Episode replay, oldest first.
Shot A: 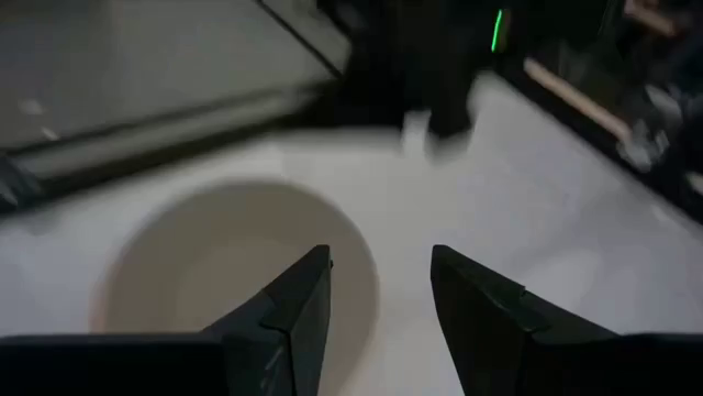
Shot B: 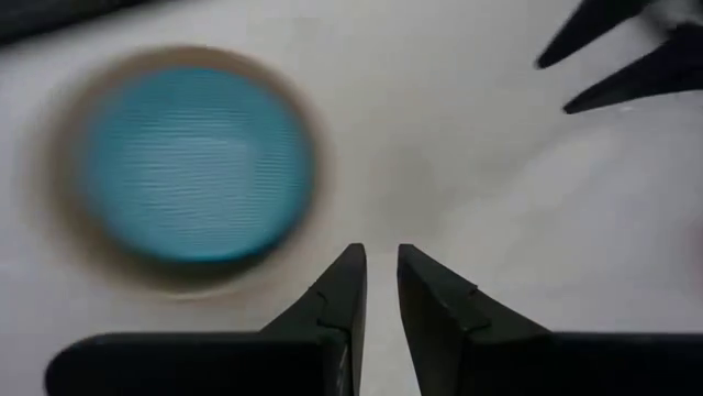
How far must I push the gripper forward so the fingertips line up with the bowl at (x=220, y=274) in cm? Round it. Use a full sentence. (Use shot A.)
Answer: In the gripper's forward direction, the gap from the tips to the bowl at (x=220, y=274) measures 14cm.
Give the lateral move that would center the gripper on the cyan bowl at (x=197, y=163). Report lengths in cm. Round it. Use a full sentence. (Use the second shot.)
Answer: The left/right gap between the gripper fingers and the cyan bowl at (x=197, y=163) measures 12cm to the left.
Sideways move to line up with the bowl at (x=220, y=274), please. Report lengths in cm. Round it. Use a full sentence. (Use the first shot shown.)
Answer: The horizontal offset in the image from the tool tip to the bowl at (x=220, y=274) is 11cm to the left.
